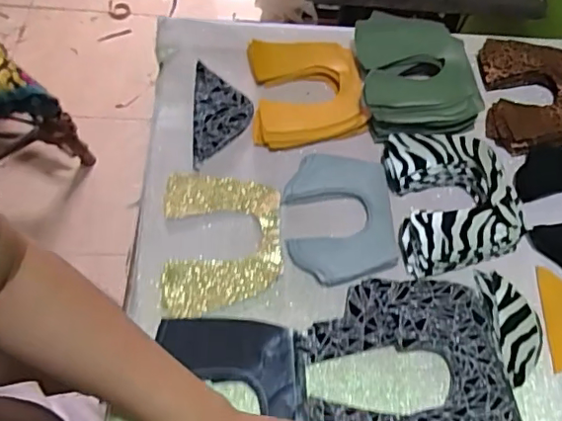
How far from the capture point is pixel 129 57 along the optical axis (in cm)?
171.2

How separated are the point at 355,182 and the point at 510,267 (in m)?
0.201

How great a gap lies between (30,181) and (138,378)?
3.642 feet

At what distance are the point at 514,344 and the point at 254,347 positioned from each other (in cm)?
26.4

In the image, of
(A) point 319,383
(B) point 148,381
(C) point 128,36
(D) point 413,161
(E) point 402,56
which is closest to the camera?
(B) point 148,381

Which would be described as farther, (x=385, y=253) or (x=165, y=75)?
(x=165, y=75)

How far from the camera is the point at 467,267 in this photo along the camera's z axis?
1.969 ft

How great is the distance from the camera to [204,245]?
2.041 ft

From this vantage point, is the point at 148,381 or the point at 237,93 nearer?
the point at 148,381

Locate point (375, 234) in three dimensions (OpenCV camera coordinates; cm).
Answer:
(10.5, 2.7, 61.1)

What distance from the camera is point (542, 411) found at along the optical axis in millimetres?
530

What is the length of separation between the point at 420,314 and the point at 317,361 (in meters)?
0.110

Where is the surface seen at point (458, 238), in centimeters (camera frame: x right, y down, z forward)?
(18.6, 3.0, 56.6)

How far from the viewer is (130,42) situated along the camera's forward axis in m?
1.709

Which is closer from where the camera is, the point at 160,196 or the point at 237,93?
the point at 160,196

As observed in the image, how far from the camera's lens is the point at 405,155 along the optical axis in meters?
0.626

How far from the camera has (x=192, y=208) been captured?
0.635 metres

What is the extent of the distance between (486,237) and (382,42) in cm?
28.0

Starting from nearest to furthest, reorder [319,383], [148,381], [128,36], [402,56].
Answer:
[148,381], [319,383], [402,56], [128,36]

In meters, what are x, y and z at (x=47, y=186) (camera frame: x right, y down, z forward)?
(-0.535, -0.060, 1.411)

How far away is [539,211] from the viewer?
2.122 ft

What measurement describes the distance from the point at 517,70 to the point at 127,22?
4.339ft

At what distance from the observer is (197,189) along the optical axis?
643 mm
